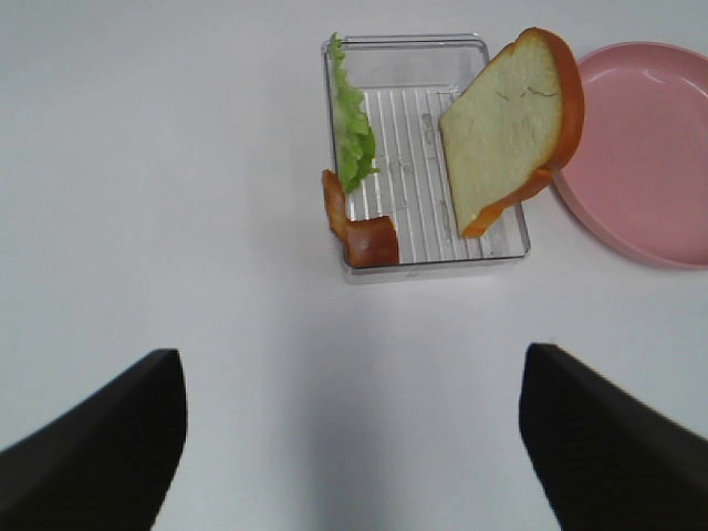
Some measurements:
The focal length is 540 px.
I need to know whether the plate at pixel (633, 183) is less than 28cm from the hand's fingertips. Format: JSON
Answer: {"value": false}
What left-right and up-down translation of the end effector aligns it with the bread slice at pixel (512, 129), leaving depth alone, in cm? Format: JSON Use signs: + is left and down.
Answer: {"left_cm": -11.2, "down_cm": -1.2}
How far is the bread slice at pixel (512, 129) beyond where the jaws currently end, along the gripper axis, in cm? Format: JSON
Answer: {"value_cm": 26.7}
